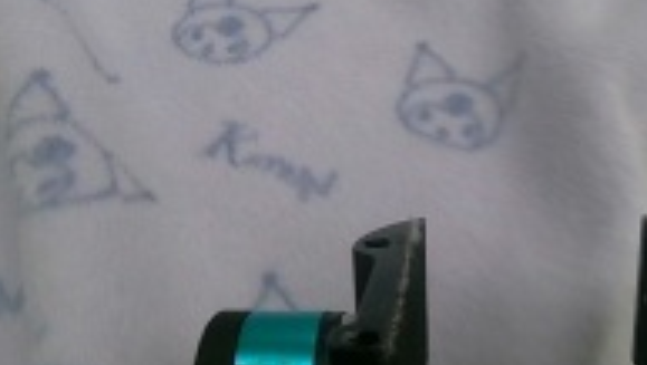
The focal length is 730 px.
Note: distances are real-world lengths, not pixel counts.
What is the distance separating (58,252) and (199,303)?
0.039 m

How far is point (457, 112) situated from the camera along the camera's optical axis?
0.144 meters

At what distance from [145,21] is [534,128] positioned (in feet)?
0.290

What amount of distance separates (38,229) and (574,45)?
11.0 cm

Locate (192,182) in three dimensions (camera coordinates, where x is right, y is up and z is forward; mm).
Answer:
(-23, 0, 138)

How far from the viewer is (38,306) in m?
0.132

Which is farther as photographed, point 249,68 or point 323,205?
point 249,68

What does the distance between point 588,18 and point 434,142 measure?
4.8 cm

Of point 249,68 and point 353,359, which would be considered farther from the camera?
point 249,68

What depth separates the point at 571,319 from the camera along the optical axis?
114 millimetres

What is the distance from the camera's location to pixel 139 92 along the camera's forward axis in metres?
0.159

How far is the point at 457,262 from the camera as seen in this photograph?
4.89 inches

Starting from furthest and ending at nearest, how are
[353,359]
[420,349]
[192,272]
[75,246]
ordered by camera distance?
[75,246] → [192,272] → [420,349] → [353,359]

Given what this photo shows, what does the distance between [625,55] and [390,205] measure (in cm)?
6.3

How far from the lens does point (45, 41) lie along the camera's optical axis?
0.539 feet

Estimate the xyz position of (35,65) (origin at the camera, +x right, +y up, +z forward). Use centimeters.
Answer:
(-5.6, 2.3, 16.0)

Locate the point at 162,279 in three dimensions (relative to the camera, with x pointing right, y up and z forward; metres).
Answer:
(-0.026, -0.016, 0.126)

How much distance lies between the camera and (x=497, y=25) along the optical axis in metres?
0.157

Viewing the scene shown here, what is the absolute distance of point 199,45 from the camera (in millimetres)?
165

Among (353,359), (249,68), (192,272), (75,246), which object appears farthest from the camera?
(249,68)

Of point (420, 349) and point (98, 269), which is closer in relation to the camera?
point (420, 349)

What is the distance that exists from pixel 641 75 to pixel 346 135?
0.062m

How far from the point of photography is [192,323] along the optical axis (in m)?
0.111
